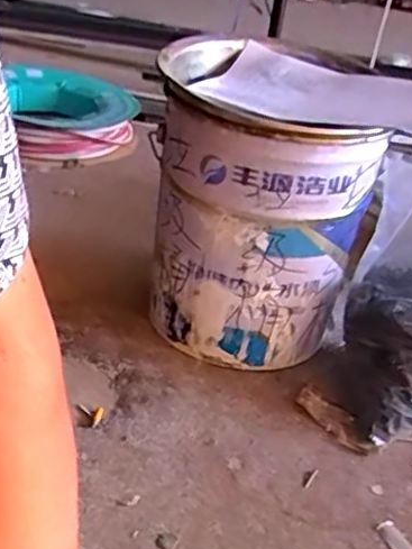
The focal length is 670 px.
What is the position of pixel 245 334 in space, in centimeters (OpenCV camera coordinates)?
(5.1, 7.9, 89.0)

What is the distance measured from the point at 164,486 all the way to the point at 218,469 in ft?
0.228

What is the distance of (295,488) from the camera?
747 millimetres

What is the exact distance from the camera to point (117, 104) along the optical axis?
1.589 metres

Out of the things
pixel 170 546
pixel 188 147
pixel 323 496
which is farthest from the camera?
pixel 188 147

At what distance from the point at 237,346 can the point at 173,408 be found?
12.8 centimetres

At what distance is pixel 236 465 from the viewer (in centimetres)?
76.5

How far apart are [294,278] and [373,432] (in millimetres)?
211

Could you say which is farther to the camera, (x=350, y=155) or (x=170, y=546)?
(x=350, y=155)

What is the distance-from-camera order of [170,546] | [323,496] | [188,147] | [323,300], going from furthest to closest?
[323,300] > [188,147] > [323,496] > [170,546]

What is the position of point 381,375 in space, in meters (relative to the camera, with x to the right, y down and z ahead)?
(0.215, 0.125, 0.836)

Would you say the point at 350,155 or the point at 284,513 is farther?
the point at 350,155

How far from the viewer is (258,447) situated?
796 mm

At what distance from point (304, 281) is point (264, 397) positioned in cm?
16.4

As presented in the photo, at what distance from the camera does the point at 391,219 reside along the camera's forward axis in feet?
2.997

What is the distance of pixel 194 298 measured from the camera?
35.00 inches

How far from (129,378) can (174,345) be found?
9.8 centimetres

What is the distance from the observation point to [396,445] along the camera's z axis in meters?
0.828

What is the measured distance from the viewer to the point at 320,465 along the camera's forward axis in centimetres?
78.2

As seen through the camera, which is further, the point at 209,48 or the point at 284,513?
the point at 209,48

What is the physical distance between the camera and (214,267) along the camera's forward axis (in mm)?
853

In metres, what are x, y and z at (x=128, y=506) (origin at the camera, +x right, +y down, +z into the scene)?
(-0.081, 0.245, 0.689)

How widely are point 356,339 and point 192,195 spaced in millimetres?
278
